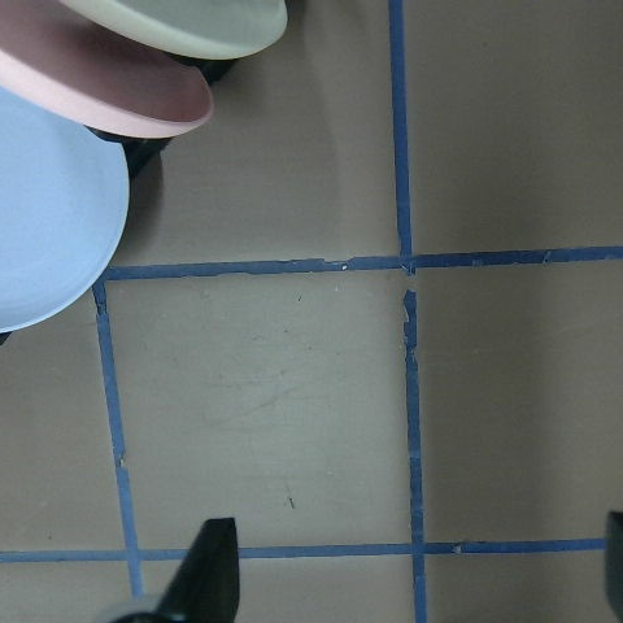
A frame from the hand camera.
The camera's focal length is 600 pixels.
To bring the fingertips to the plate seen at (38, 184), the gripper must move 25.2 centimeters to the left, 11.9 centimeters up and 28.4 centimeters forward.
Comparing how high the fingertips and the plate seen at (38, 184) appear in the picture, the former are lower.
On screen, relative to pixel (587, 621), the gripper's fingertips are higher.
